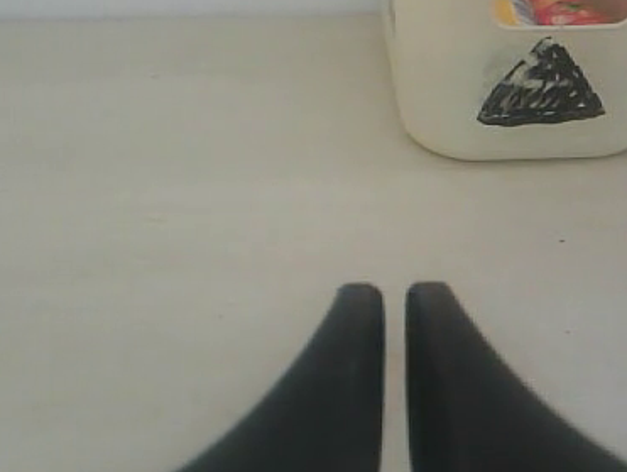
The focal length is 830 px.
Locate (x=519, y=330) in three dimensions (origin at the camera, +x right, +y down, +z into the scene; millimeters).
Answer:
(95, 44, 383)

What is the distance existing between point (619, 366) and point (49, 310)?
258 millimetres

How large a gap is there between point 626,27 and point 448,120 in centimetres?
11.1

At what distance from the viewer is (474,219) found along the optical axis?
0.449 m

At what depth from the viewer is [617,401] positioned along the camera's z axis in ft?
1.144

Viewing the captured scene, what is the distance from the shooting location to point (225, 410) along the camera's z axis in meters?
0.355

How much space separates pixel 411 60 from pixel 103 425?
0.826 feet

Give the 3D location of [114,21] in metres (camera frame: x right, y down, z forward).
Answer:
(-0.154, -0.167, 0.652)

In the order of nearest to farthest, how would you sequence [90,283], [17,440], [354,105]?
[17,440], [90,283], [354,105]

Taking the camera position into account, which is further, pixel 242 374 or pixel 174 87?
pixel 174 87

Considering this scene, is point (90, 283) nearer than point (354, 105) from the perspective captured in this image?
Yes

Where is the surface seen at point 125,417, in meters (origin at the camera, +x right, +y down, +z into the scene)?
(-0.074, 0.071, 0.354)

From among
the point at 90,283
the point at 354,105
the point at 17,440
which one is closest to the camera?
the point at 17,440

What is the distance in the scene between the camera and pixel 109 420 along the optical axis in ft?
1.159

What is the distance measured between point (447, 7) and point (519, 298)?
15.5cm

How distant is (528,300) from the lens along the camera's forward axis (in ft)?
1.303

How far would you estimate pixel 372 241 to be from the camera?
43.6cm

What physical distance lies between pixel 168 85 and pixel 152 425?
28.5 cm

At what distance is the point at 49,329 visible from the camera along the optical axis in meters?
0.394

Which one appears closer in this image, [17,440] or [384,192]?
[17,440]

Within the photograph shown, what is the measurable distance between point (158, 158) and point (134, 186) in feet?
0.099

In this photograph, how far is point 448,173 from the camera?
0.482 m

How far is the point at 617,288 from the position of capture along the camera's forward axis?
0.402 metres
